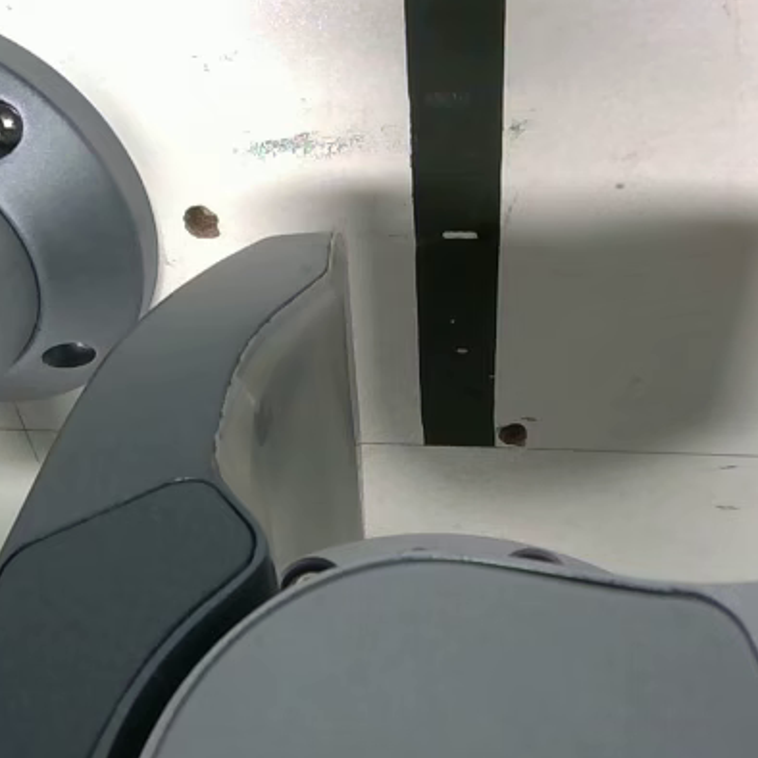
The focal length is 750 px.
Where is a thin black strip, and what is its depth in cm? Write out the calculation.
Position in the image: (454, 133)
Endpoints: (410, 144), (501, 146)
Size in pixels = √((501 − 410)² + (146 − 144)²) = 91 px
True size ≈ 2.0 cm
Depth = focal length × true size ÷ size in pixels = 750 × 2.0 ÷ 91 = 16.5 cm
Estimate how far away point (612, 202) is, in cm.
16.9
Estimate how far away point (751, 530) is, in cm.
22.0
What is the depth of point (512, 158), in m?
0.166
